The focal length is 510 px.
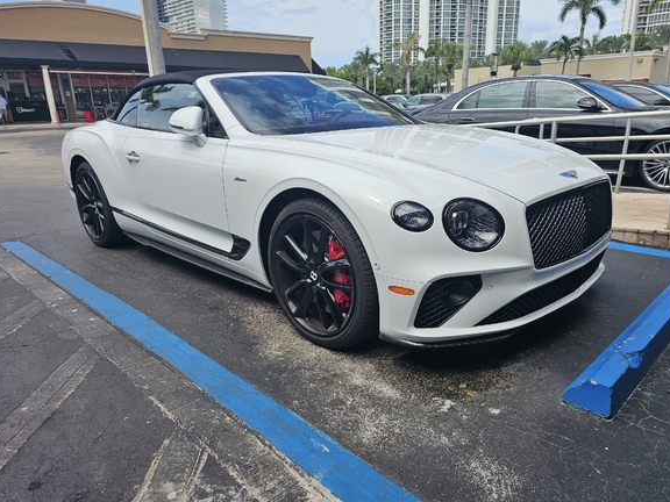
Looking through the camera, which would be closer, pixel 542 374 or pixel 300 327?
pixel 542 374

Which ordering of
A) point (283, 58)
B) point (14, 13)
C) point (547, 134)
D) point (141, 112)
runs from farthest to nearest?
point (283, 58), point (14, 13), point (547, 134), point (141, 112)

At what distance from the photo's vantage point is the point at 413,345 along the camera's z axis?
2.34 metres

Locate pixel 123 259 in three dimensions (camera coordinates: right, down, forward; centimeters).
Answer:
(-183, 8, 448)

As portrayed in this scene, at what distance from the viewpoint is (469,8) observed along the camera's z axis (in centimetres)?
2144

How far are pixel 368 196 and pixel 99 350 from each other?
1.71 meters

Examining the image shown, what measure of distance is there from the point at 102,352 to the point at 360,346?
1393 millimetres

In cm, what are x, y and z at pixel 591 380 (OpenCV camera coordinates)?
(107, 54, 210)

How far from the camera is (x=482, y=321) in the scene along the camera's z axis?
228 centimetres

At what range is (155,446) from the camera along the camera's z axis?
204 centimetres

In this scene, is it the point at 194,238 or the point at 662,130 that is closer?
the point at 194,238

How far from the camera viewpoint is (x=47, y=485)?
73.7 inches

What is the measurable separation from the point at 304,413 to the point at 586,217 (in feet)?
5.69

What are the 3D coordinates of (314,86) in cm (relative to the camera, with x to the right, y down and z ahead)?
(-15, -122, 381)

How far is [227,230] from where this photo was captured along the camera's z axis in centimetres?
316

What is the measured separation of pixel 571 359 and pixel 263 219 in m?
1.79

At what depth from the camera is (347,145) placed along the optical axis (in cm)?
279

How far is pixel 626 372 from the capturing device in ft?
7.08

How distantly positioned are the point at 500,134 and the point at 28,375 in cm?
310

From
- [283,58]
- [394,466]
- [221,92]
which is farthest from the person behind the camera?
[283,58]

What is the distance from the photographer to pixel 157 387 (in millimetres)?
2446

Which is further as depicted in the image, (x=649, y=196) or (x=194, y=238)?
(x=649, y=196)

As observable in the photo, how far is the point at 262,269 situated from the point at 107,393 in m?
1.04
